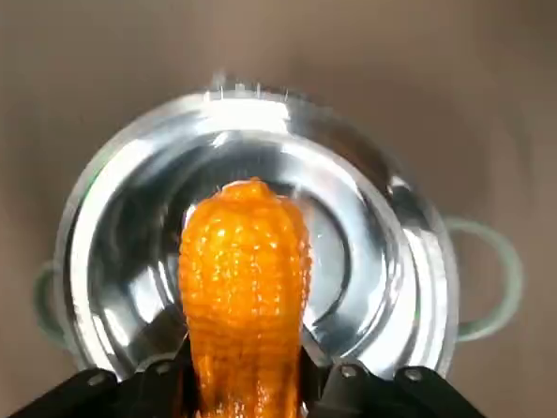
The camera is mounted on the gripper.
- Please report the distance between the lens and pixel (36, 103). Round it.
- Roughly 38 cm.
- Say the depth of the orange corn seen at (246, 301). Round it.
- Depth: 11 cm.
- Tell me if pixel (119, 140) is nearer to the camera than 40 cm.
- Yes.
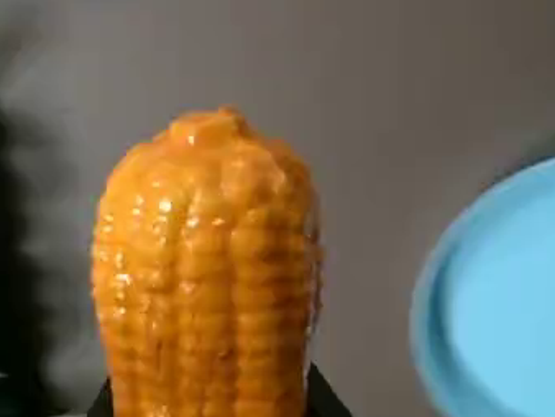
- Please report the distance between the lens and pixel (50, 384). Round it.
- Roughly 39 cm.
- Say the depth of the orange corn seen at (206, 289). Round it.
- Depth: 11 cm.
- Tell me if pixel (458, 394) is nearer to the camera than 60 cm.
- Yes.
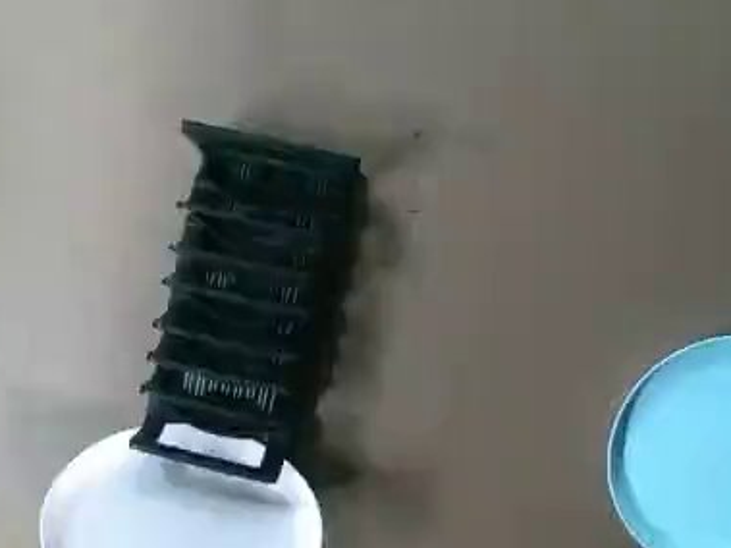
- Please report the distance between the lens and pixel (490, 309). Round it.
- Roughly 57 cm.
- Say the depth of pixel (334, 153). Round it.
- Depth: 51 cm.
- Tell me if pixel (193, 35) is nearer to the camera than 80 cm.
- Yes.
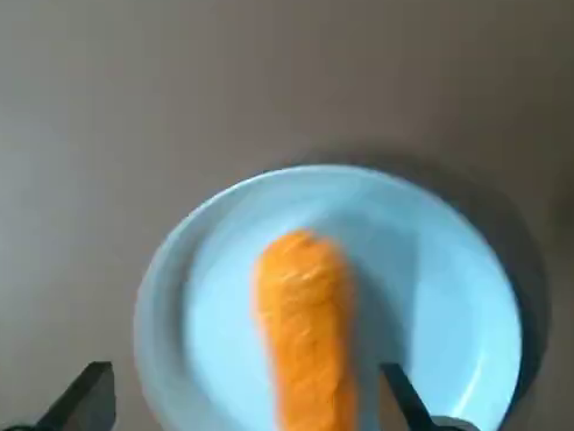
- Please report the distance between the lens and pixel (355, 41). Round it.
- Roughly 21 cm.
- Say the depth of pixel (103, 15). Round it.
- Depth: 22 cm.
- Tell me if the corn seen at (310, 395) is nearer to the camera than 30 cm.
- Yes.
